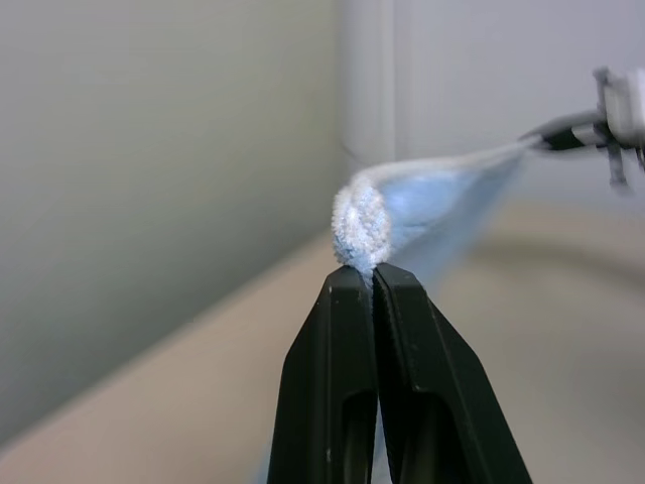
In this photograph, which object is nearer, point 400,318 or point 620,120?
point 400,318

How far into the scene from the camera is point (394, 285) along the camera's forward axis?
7.8 centimetres

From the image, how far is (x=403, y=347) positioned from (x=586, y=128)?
0.423 m

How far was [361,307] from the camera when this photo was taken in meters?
0.074

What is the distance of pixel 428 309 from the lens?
0.073 metres

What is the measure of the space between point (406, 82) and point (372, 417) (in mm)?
859

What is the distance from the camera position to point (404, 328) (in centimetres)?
6.9

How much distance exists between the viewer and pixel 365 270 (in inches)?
3.62

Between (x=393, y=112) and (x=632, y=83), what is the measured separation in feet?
1.769

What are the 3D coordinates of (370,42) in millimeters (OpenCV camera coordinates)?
(99, -416, 818)

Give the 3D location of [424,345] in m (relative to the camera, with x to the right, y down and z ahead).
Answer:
(0.017, 0.017, 0.066)

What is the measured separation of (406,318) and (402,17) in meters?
0.869

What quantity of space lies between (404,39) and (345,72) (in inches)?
5.39

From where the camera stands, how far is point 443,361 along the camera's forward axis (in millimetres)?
64

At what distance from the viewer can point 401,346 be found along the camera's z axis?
6.6 cm

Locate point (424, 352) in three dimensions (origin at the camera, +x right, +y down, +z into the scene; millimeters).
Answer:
(17, 18, 65)

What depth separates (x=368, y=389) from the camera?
0.060 metres

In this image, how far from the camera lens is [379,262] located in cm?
9.3

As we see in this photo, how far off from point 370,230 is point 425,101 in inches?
31.51
